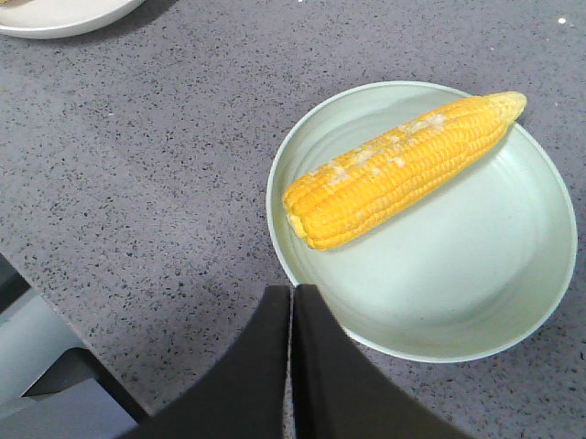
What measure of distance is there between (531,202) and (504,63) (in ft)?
0.43

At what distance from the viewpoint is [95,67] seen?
1.163 feet

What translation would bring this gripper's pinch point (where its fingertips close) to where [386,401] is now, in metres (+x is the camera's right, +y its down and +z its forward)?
(0.014, -0.001, -0.052)

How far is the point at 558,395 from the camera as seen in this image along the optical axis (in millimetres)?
259

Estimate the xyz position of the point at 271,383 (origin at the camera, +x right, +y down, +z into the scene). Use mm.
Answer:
(-4, 29, 73)

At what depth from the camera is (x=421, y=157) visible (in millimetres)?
274

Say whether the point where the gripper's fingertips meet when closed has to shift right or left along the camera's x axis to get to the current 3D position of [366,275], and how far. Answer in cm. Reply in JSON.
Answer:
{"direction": "right", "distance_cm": 4.5}

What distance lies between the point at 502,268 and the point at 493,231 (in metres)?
0.03

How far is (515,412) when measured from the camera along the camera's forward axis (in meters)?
0.26

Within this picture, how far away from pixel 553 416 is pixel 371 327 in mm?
111

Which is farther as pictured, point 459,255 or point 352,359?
point 459,255

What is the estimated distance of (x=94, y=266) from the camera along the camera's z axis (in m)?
0.28

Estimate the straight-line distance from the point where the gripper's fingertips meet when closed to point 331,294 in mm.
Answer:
155

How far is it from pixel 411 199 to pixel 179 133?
17.1cm

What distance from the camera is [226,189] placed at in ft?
1.02

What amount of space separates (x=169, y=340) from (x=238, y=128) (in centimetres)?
15.5

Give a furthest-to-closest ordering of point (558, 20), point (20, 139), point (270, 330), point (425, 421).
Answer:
point (558, 20) > point (20, 139) > point (270, 330) > point (425, 421)

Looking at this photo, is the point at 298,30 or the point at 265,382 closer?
the point at 265,382

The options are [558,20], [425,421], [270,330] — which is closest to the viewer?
[425,421]

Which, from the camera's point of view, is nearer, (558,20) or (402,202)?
(402,202)

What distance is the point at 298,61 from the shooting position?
36.5 centimetres

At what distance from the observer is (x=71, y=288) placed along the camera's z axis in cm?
27.7

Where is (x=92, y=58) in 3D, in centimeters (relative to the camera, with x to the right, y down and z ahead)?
(-15.9, -11.4, 35.8)

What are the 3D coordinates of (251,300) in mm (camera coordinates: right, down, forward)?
(-26, 59, 277)

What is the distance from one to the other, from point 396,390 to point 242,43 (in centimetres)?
34.4

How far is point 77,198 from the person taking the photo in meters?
0.30

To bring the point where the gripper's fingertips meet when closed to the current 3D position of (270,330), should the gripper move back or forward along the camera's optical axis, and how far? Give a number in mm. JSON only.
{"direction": "back", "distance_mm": 29}
